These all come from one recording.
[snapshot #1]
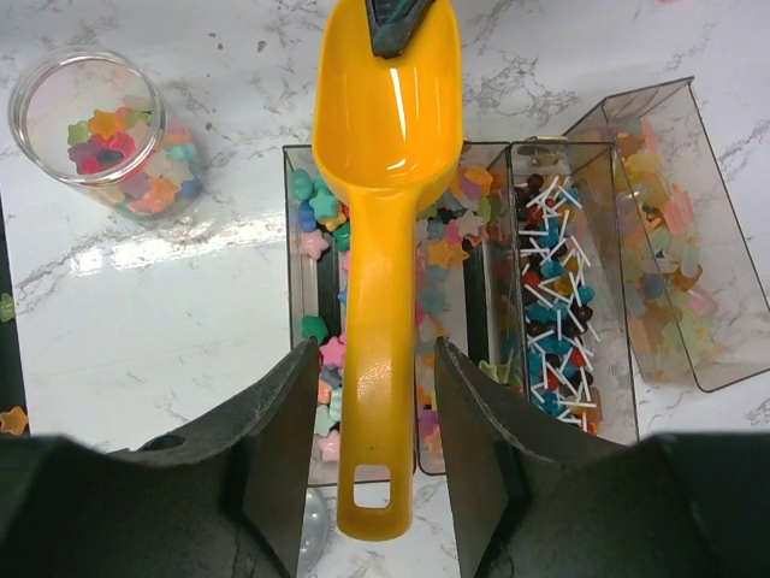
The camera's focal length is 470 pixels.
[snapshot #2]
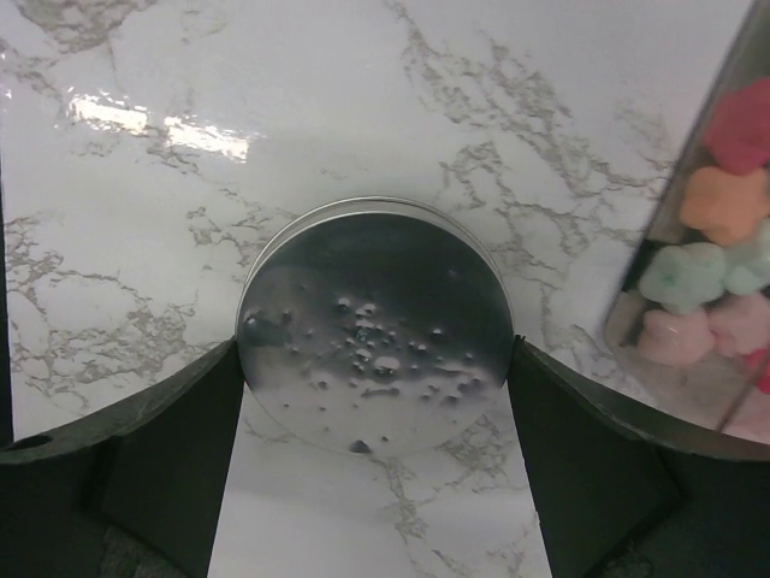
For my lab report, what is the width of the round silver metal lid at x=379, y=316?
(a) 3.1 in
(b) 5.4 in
(a) 3.1 in
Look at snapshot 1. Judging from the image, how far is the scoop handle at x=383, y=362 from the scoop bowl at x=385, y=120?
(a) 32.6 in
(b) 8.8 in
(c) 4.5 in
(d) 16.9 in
(c) 4.5 in
